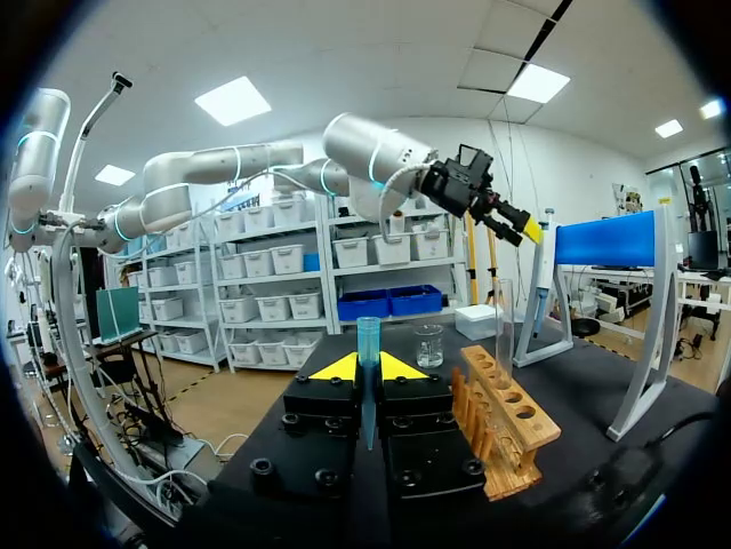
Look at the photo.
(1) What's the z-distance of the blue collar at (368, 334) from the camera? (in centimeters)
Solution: 11.5 centimeters
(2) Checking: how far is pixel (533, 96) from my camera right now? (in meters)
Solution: 1.659 meters
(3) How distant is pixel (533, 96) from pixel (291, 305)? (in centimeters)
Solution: 335.0 centimeters
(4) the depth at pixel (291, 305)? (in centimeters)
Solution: 204.2 centimeters
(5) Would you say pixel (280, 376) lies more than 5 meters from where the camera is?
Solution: no
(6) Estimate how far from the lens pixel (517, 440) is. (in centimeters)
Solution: 13.5 centimeters
